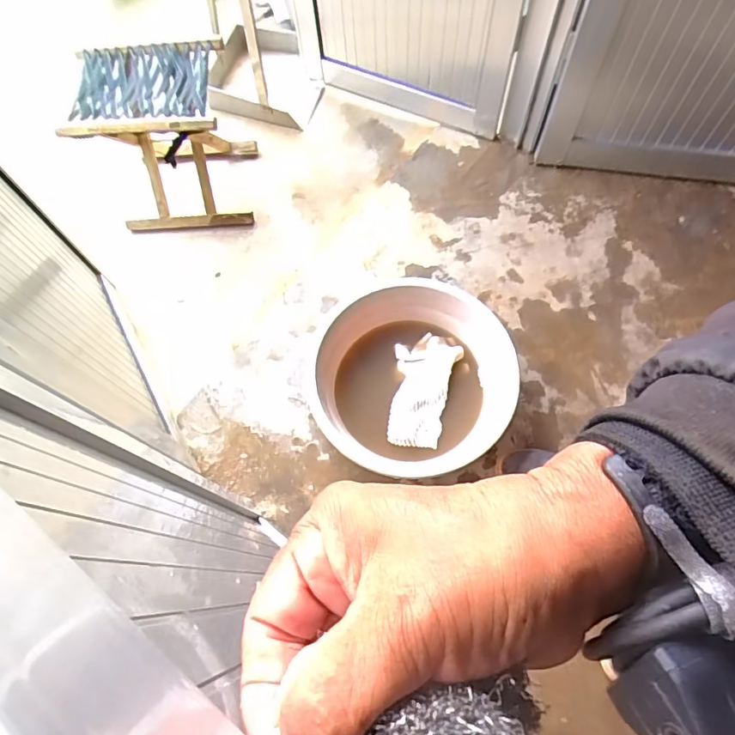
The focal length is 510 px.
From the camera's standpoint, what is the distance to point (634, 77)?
104.5 cm

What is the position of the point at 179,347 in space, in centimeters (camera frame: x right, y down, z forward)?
(-41.1, -4.4, 111.6)

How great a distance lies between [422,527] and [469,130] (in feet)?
4.406

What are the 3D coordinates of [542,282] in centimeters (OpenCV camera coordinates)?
(38.5, -18.6, 112.6)

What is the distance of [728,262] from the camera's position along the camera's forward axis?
3.708ft

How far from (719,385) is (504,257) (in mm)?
1040

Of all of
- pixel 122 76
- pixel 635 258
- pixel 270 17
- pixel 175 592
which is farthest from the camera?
pixel 270 17

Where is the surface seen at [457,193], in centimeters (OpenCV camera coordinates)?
(21.4, -41.5, 122.0)

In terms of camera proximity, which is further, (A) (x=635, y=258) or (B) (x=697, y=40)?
(A) (x=635, y=258)

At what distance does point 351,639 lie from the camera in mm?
132

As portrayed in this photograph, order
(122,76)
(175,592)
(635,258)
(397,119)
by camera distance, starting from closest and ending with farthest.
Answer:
1. (175,592)
2. (122,76)
3. (635,258)
4. (397,119)

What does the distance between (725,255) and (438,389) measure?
0.739 meters

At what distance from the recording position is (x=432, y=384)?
988mm

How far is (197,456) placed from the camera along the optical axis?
1.005m

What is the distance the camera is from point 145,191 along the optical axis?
1.200 meters

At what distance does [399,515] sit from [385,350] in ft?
2.945

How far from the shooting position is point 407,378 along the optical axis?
991 millimetres

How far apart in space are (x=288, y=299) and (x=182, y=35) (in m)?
1.515

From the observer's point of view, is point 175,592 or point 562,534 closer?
point 562,534

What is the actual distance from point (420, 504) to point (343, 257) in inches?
41.56

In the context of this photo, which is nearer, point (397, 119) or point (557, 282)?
point (557, 282)

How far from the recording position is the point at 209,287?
117.5 centimetres

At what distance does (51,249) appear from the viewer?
39.21 inches
